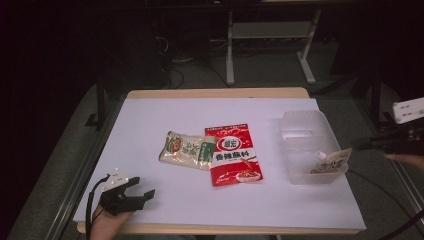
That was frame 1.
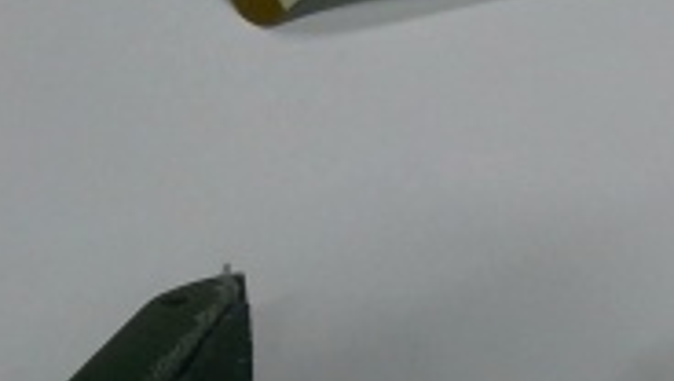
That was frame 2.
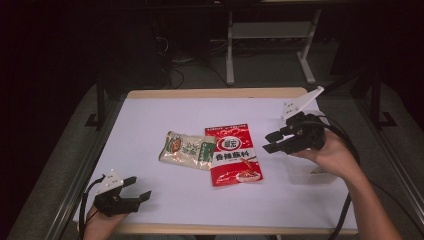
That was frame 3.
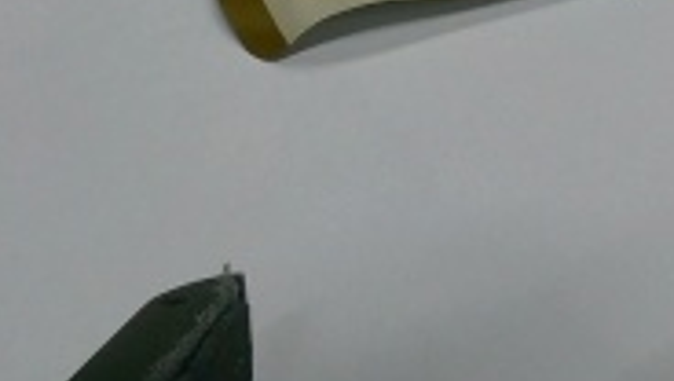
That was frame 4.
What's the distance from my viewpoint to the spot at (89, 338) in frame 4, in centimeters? 14.6 centimetres
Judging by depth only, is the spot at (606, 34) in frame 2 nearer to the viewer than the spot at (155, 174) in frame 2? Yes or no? no
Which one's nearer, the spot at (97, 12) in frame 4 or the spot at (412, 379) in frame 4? the spot at (412, 379) in frame 4
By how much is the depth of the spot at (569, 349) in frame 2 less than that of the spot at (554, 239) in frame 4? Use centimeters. 2.7 centimetres
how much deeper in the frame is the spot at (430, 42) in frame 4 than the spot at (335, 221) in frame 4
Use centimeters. 3.5 centimetres
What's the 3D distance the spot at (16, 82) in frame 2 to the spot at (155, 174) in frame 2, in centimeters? 3.7 centimetres
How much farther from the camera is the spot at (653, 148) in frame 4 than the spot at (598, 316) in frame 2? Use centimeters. 3.8 centimetres
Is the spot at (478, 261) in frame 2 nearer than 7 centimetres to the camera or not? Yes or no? no
